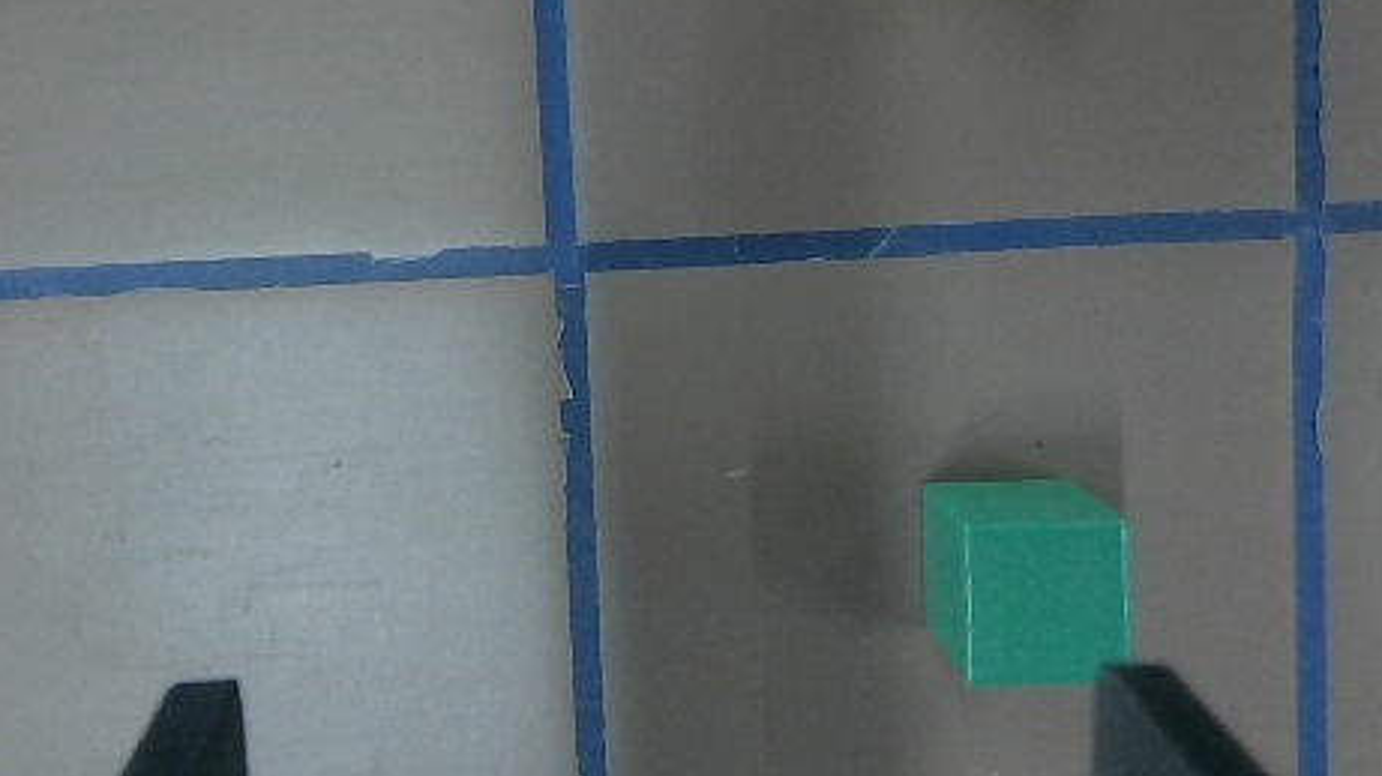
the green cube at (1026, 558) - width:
6.0 cm.
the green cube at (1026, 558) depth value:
40.8 cm.
